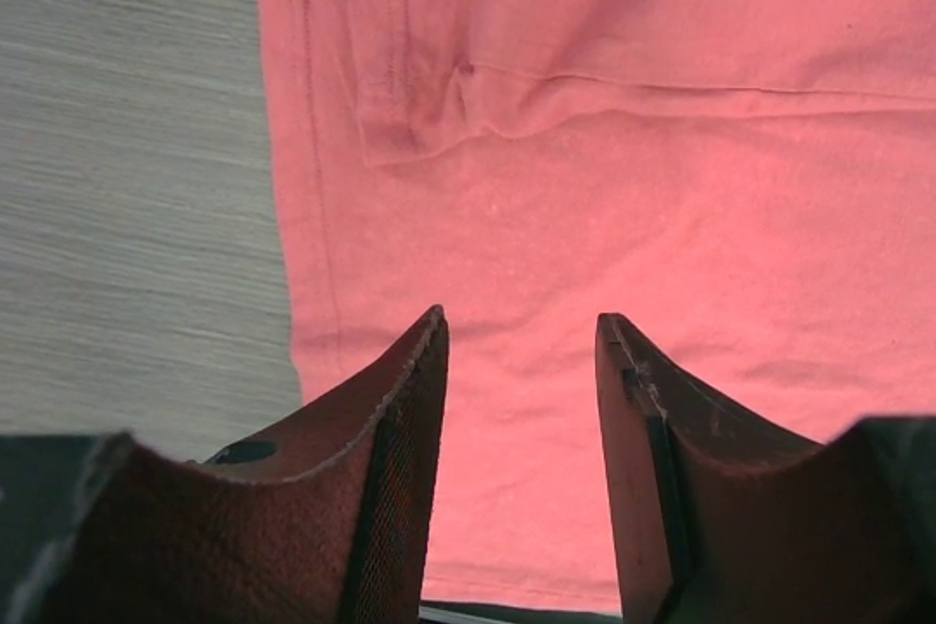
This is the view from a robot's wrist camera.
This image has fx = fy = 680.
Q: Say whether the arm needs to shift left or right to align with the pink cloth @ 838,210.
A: Right, no doubt.
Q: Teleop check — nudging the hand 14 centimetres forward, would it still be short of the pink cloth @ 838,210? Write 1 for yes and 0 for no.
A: 0
